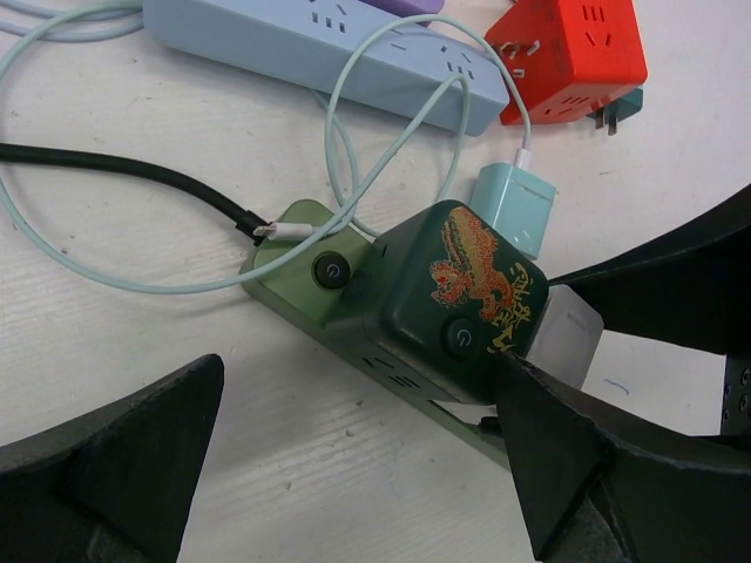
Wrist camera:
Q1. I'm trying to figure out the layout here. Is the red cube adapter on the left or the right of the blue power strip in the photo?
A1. right

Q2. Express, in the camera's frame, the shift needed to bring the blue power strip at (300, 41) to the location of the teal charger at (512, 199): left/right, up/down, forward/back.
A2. 103 millimeters right, 58 millimeters down, 49 millimeters forward

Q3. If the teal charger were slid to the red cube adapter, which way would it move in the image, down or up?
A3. up

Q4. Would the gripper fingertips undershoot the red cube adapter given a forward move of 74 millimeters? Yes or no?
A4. yes

